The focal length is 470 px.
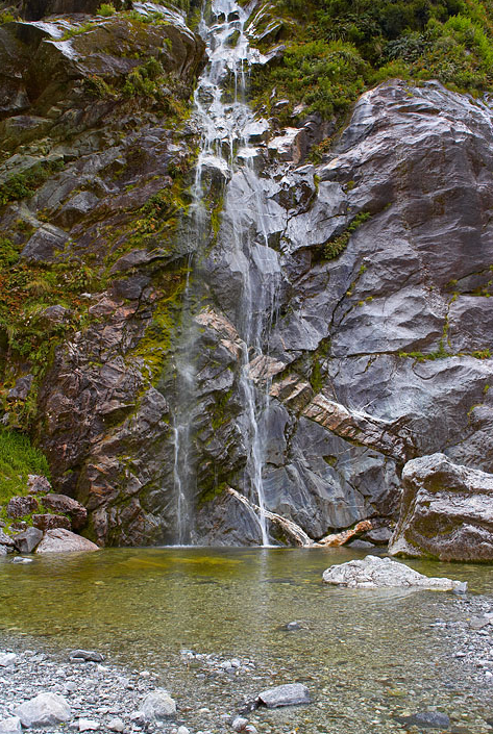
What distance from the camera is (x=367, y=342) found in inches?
652

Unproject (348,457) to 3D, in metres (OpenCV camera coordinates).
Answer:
(3.05, 2.72, 14.10)

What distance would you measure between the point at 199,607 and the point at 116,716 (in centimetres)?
284

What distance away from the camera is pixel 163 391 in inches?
551

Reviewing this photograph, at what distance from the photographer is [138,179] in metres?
17.4

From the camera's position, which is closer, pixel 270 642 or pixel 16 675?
pixel 16 675

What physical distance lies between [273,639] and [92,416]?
972cm

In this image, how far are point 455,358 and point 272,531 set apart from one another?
337 inches

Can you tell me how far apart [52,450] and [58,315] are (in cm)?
416

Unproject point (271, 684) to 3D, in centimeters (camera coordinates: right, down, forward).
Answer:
(18, 233, 341)

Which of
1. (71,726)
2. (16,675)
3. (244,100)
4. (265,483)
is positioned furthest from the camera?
(244,100)

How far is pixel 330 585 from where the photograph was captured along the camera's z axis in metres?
7.10

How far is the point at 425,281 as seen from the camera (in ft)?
57.4

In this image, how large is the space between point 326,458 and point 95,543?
22.6ft

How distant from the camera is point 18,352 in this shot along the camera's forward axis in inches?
546

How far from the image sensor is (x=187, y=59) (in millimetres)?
21047

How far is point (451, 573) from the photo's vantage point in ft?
26.1

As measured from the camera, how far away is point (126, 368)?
45.8 feet

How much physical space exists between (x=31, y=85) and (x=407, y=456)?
1871 centimetres

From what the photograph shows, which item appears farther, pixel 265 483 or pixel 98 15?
pixel 98 15

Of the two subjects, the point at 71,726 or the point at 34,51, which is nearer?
the point at 71,726

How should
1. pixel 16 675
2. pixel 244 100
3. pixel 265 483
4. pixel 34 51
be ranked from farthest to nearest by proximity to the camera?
pixel 244 100 > pixel 34 51 > pixel 265 483 > pixel 16 675

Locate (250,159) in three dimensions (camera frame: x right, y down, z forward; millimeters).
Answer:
(165, -8683, 19946)
